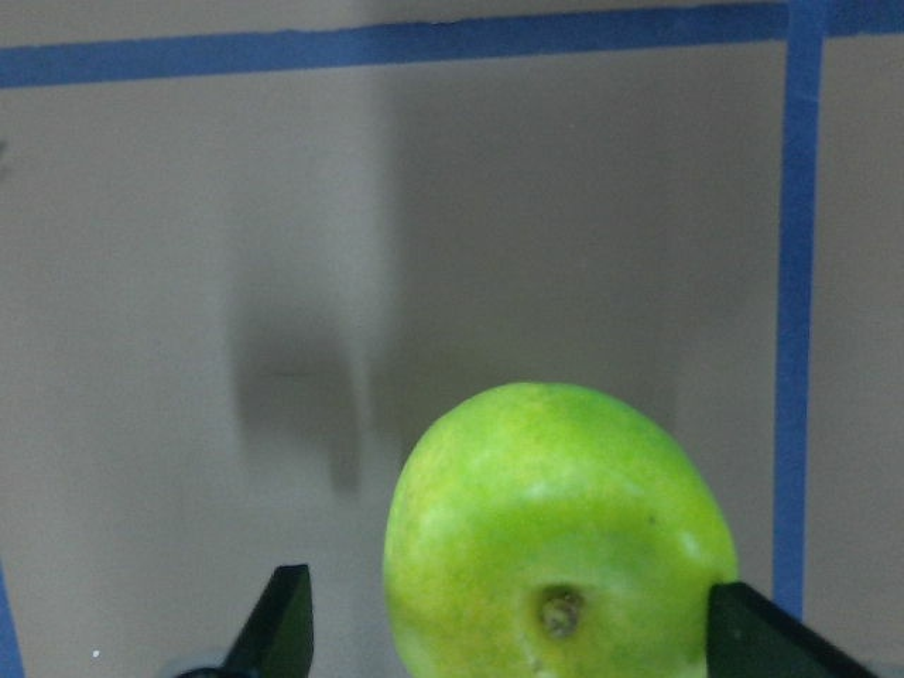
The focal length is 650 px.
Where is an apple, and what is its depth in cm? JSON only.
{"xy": [560, 544], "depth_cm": 12.7}
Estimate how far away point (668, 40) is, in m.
0.170
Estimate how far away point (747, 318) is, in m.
0.185
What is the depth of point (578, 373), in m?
0.186
